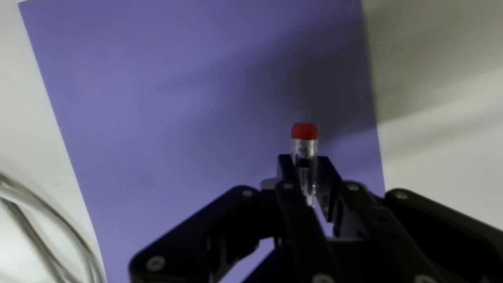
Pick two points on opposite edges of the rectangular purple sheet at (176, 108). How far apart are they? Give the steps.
Actual size ≈ 26.3 cm
Endpoints: (65, 145), (365, 46)
Size in the image = √((365 − 65)² + (145 − 46)²) = 316 px
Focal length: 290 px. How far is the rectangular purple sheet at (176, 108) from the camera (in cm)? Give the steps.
Distance = focal length × actual size ÷ size in the image = 290 × 26.3 ÷ 316 = 24.1 cm
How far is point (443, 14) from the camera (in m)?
0.215
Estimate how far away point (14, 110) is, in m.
0.247
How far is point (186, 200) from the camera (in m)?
0.258
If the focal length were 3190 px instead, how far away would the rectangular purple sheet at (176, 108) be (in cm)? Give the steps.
Distance = focal length × actual size ÷ size in the image = 3190 × 26.3 ÷ 316 = 265.5 cm
